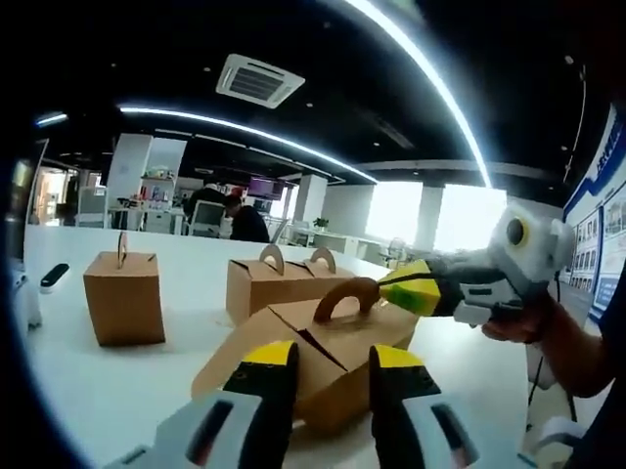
the brown paper box located at (323, 337) z-depth: 12.8 centimetres
viewer distance to the arched handle located at (342, 291): 14.8 centimetres
measured depth of the point at (407, 198): 467.2 centimetres
the point at (397, 372) camera depth: 7.8 centimetres
farther target (the point at (283, 323), the point at (222, 232)): the point at (222, 232)
the point at (353, 396) distance to camera: 10.9 centimetres
the point at (285, 278) distance from lens: 25.6 centimetres
